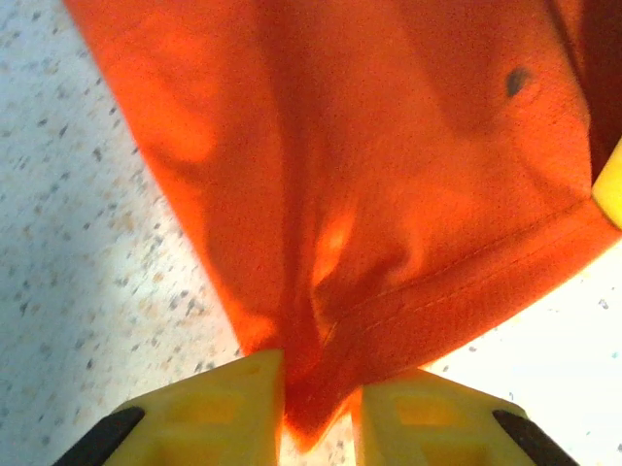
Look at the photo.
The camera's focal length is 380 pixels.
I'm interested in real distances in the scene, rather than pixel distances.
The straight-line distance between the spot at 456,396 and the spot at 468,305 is 4 cm.
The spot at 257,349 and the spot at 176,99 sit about 8 cm from each other.
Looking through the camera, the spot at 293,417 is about 10 cm away.
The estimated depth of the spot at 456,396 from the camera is 7 cm.
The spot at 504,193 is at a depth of 11 cm.
